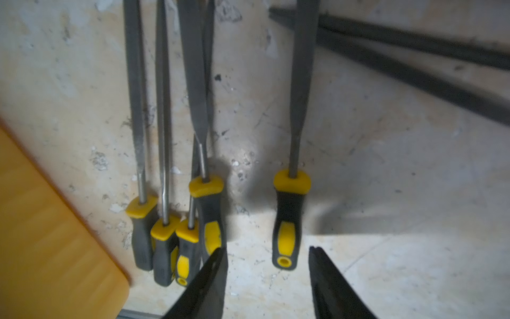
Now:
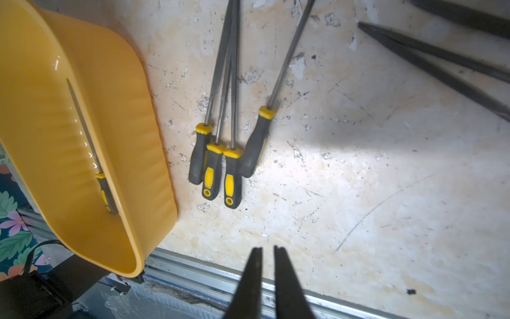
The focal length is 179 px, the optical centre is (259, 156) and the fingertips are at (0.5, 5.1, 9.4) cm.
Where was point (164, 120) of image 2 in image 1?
[63, 185]
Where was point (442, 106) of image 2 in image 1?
[432, 127]
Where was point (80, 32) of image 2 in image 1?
out of view
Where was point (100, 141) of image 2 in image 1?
out of view
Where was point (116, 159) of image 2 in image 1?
out of view
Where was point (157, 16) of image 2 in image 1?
out of view
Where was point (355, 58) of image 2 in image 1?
[280, 71]
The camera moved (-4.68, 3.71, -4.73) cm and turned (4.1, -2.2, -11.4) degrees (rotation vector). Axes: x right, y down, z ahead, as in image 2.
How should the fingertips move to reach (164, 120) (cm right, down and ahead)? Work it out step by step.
In image 1: (63, 185)
Lens distortion: small
Without the rotation = (63, 185) rotated by (-4.1, 2.2, 11.4) degrees = (73, 159)
Parallax in x = 73 − 164 = -91 px
Pixels from centre = 73 − 259 = -186 px
Depth = (focal length × move right − pixels from centre × move ahead) / parallax = (179 × (-4.68) − (-186) × (-4.73)) / (-91) = (-837.72 − 879.78) / (-91) = -1717.5 / (-91) = 18.9 cm
Right of the camera ≈ -10.1 cm
Down from the camera ≈ -3.6 cm
From the fingertips = (right, down, depth) − fingertips = (-10.1, -3.6, 18.9) − (0.5, 5.1, 9.4) = (-10.6, -8.7, 9.5) cm
If I closed now, would that point be between the fingertips? no
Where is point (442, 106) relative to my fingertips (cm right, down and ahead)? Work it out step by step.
In image 1: (432, 127)
Lens distortion: small
Without the rotation = (432, 127) rotated by (-4.1, 2.2, 11.4) degrees = (447, 176)
Parallax in y = 176 − 106 = 70 px
Pixels from centre = 176 − 156 = 20 px
Depth = (focal length × move down − pixels from centre × move ahead) / parallax = (179 × 3.71 − 20 × (-4.73)) / 70 = (664.09 − (-94.6)) / 70 = 758.69 / 70 = 10.8 cm
Right of the camera ≈ 11.1 cm
Down from the camera ≈ -2.8 cm
From the fingertips = (right, down, depth) − fingertips = (11.1, -2.8, 10.8) − (0.5, 5.1, 9.4) = (10.6, -7.9, 1.4) cm
If I closed now, would that point be between the fingertips? no
